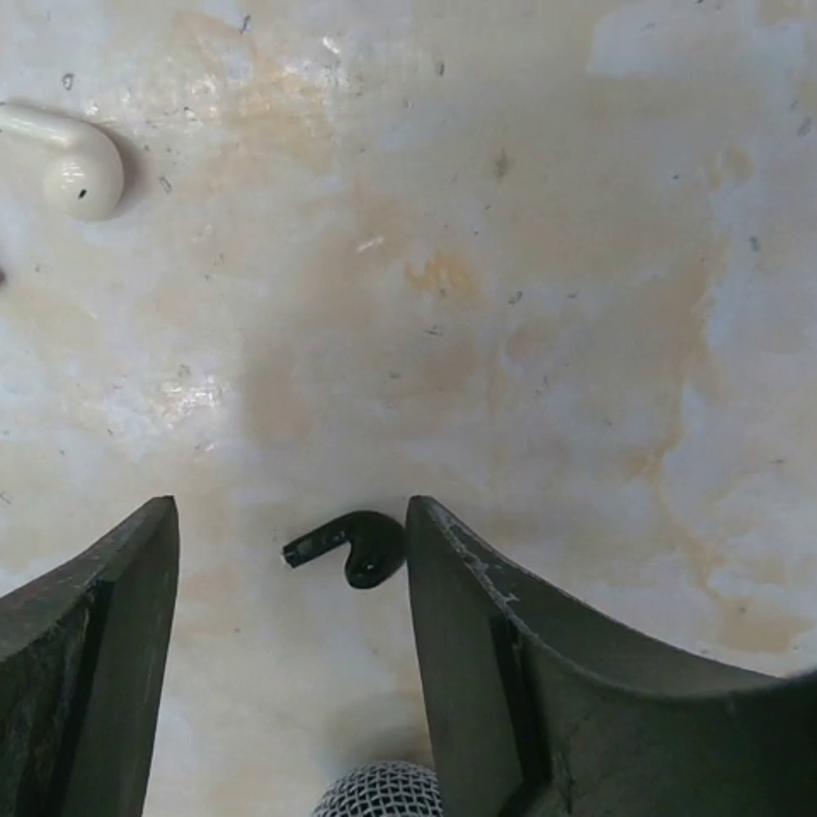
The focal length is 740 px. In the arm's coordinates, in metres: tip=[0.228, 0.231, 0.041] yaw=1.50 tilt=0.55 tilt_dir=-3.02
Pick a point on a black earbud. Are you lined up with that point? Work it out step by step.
Black earbud: at (363, 528)
Spot straight below the gripper: (307, 461)
Error right in the picture ~ 0.014 m
Error up in the picture ~ -0.016 m
Picture right, in the arm's axes = (cos(yaw), sin(yaw)) = (cos(1.50), sin(1.50)) = (0.071, 0.997)
Picture up, in the arm's axes = (-sin(yaw), cos(yaw)) = (-0.997, 0.071)
Move = error right * picture right + error up * picture up = 0.014 * (0.071, 0.997) + (-0.016) * (-0.997, 0.071) = (0.017, 0.013) m
Target = tip + move = (0.228, 0.231) + (0.017, 0.013) = (0.245, 0.244) m
Length of the move = sqrt(0.017**2 + 0.013**2) = 0.021 m
Lined up (within 0.02 m)? 0.021 >= 0.02, so no
